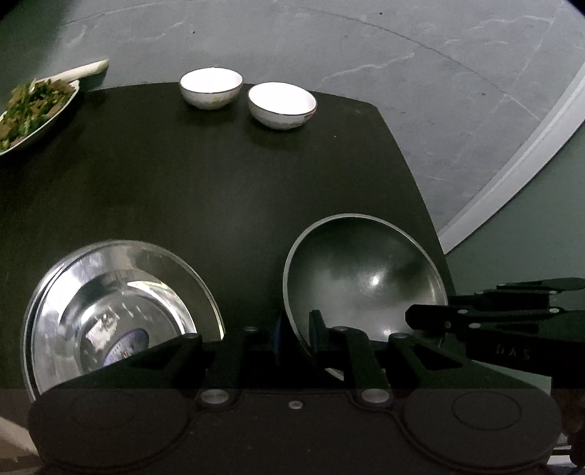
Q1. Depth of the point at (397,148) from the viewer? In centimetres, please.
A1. around 35.2 centimetres

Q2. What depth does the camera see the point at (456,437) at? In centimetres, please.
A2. around 3.7 centimetres

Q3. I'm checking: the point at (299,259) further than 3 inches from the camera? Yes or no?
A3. yes

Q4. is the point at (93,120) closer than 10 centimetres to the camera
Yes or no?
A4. no

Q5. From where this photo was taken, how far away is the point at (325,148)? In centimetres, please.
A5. around 31.2 centimetres

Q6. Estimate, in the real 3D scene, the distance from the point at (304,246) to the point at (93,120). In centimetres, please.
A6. around 34.5 centimetres

